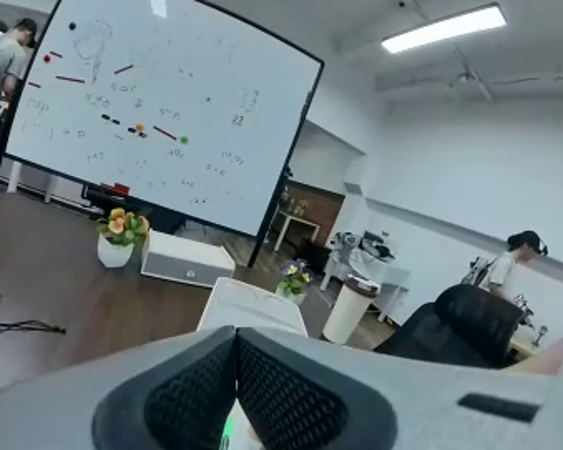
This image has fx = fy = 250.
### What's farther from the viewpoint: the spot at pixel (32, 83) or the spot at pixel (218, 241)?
The spot at pixel (218, 241)

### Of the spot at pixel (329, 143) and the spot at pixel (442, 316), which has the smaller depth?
The spot at pixel (442, 316)

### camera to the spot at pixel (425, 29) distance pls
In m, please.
~1.7 m

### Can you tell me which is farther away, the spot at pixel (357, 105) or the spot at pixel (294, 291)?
The spot at pixel (357, 105)

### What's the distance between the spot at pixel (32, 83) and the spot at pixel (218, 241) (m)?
~3.0 m

